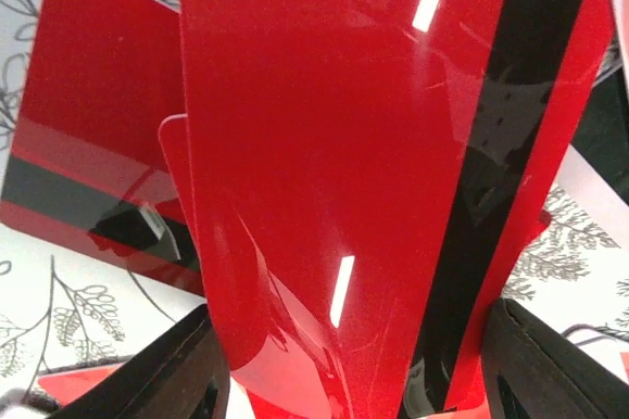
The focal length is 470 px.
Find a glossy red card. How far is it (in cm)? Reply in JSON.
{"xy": [387, 87], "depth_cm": 6.3}
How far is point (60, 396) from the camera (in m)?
0.12
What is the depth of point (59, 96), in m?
0.07
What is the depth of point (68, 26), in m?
0.06
